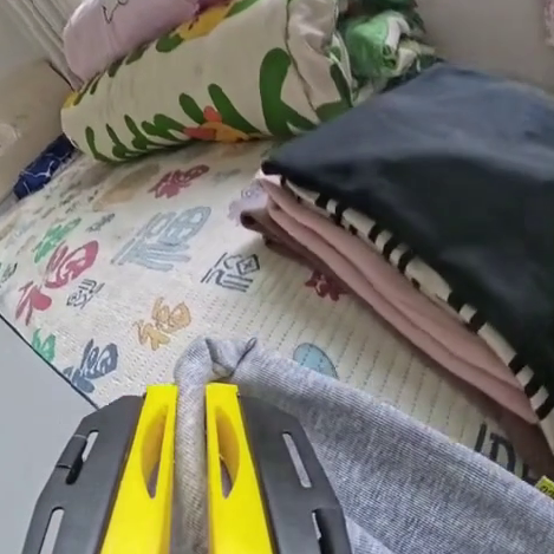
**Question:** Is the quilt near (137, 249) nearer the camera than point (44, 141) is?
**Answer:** yep

